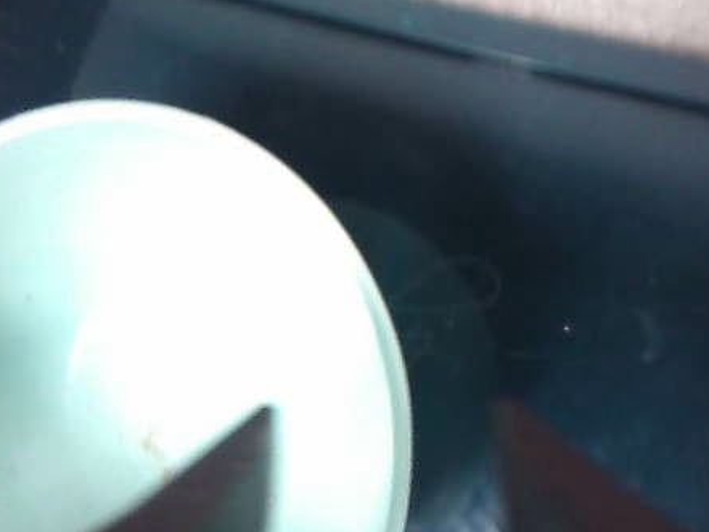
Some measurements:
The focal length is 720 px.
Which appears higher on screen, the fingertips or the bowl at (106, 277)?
The bowl at (106, 277) is higher in the camera image.
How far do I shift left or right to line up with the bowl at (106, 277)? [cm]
Something like 6.8 centimeters to the left.
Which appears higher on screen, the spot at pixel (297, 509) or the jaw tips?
In the photo, the jaw tips appear higher than the spot at pixel (297, 509).
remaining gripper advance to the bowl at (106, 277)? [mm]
60 millimeters or so.
